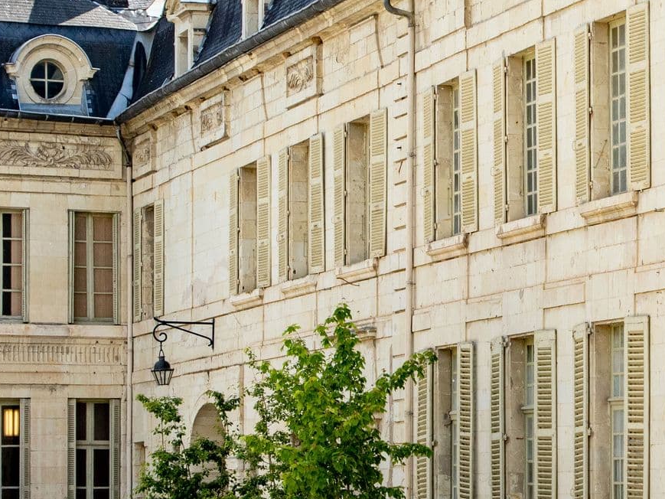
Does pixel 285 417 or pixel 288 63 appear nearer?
pixel 285 417

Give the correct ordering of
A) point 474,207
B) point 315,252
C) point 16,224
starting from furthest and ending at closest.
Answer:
point 16,224
point 315,252
point 474,207

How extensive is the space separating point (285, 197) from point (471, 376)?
5835 millimetres

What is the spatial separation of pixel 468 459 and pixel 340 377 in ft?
11.0

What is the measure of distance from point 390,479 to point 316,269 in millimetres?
3428

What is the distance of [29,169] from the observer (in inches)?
1318

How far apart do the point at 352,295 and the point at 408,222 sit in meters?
1.88

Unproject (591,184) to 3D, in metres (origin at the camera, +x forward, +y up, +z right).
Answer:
(19.84, 0.54, 2.15)

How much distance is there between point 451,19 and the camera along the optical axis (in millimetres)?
22862

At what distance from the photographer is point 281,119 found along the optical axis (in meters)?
27.7

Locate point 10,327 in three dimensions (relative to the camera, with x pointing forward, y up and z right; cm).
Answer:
(3323, -108, -443)

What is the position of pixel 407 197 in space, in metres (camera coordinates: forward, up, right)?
(23.86, 0.52, 0.75)

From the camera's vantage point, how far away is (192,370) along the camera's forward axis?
31.1 meters

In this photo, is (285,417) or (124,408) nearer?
(285,417)

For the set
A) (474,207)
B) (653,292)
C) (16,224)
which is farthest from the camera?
(16,224)

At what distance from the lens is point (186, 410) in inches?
1226

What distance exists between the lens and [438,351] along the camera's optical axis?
2317cm

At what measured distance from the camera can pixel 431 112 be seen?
2331 cm

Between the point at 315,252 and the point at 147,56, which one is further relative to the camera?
the point at 147,56

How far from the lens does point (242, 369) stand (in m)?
29.1

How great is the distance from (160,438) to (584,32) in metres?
13.5

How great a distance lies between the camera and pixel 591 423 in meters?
19.8

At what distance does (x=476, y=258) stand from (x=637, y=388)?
3663mm
